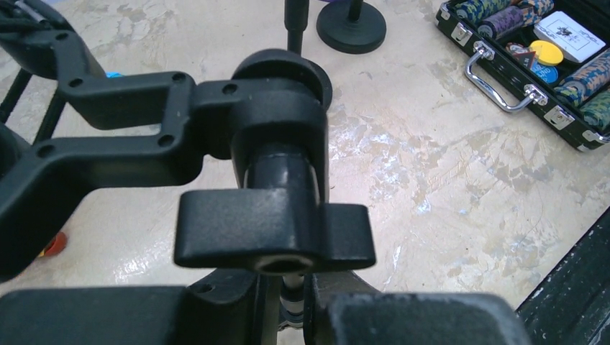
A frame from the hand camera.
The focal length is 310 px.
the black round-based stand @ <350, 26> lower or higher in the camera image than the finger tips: Higher
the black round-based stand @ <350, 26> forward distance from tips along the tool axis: 40 cm
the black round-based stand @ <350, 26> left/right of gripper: Right
